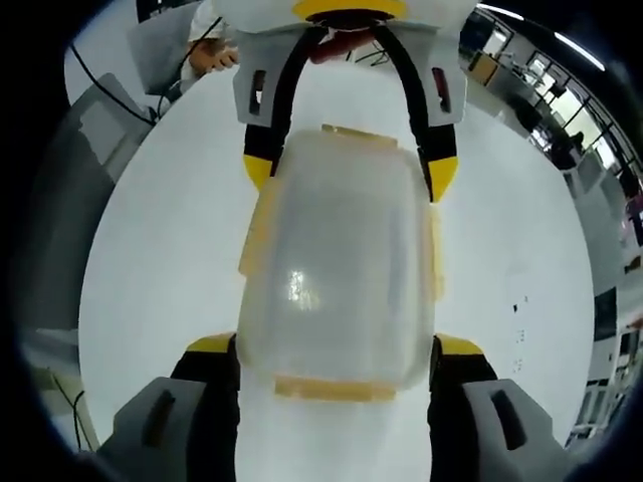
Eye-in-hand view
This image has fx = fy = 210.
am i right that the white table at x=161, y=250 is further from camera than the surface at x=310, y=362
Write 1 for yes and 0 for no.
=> 1
